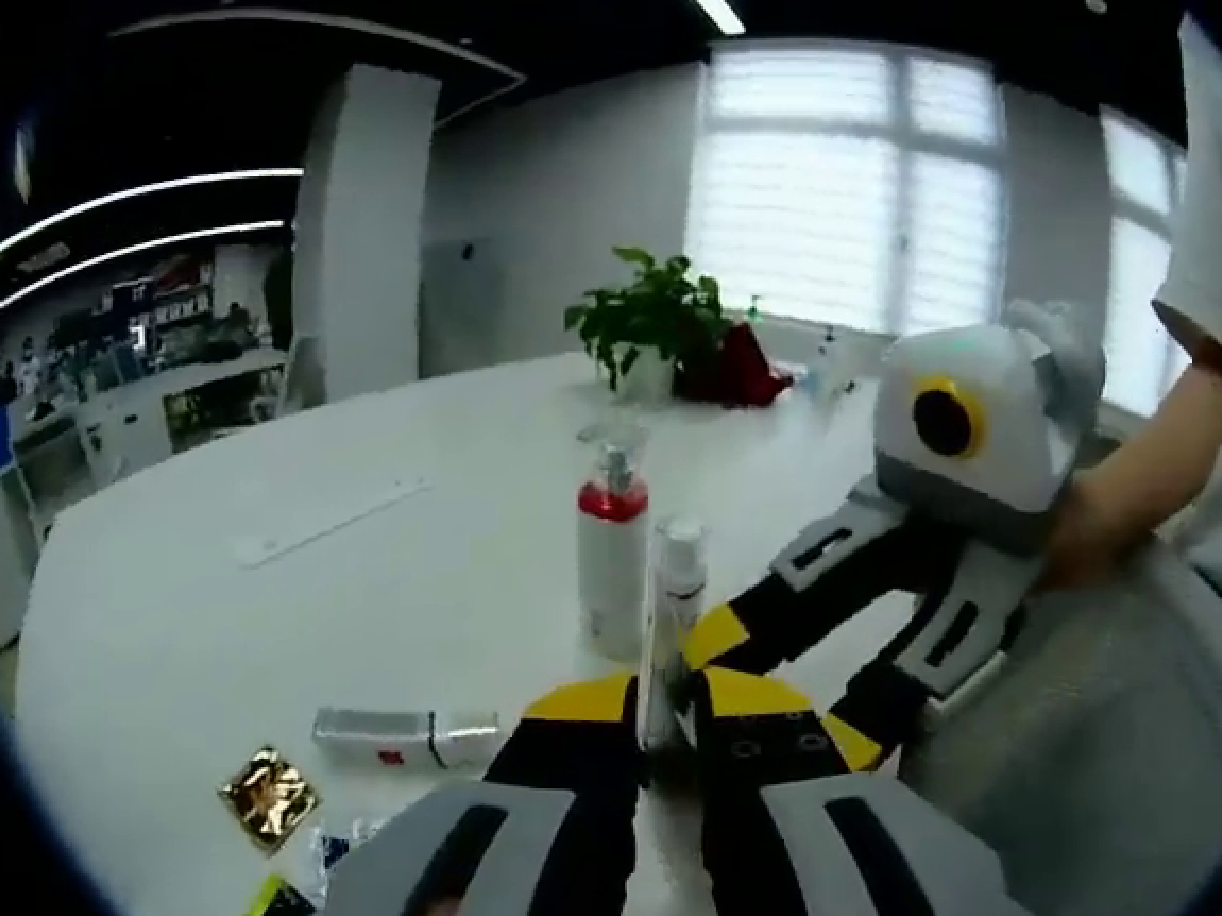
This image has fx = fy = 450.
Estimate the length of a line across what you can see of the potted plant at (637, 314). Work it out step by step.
True size ≈ 28.2 cm
Edge pixels: (604, 288), (696, 361)
Apparent size = √((696 - 604)² + (361 - 288)²) = 117 px
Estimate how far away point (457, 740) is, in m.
0.202
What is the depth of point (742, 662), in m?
0.143
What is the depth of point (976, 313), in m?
1.836
